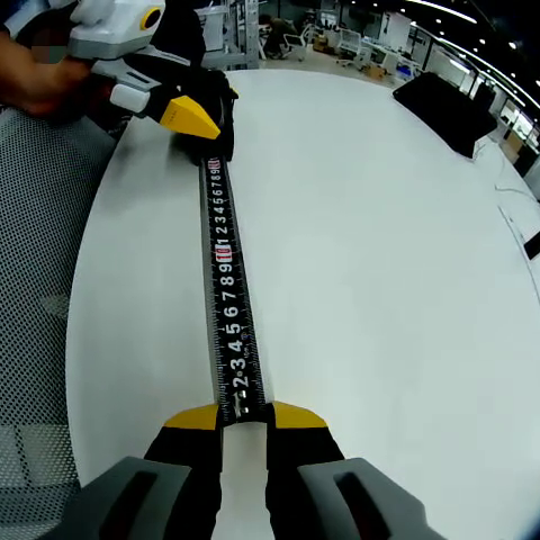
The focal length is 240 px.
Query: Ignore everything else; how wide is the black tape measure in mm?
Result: 23 millimetres wide.
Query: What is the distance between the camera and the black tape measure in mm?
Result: 124 millimetres or so.
